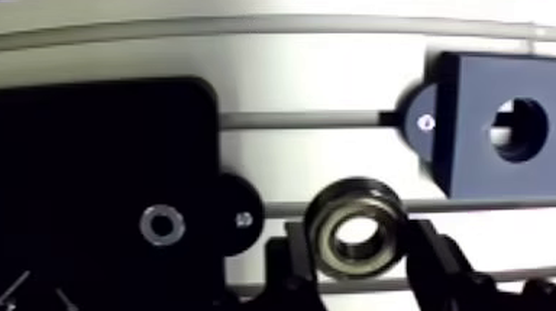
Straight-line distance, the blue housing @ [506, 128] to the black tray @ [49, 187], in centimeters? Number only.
25.4
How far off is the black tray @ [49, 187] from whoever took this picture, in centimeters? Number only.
28.6
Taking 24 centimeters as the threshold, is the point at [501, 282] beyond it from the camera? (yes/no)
Yes
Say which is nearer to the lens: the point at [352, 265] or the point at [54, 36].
point at [352, 265]
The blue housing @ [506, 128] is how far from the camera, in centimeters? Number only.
29.3
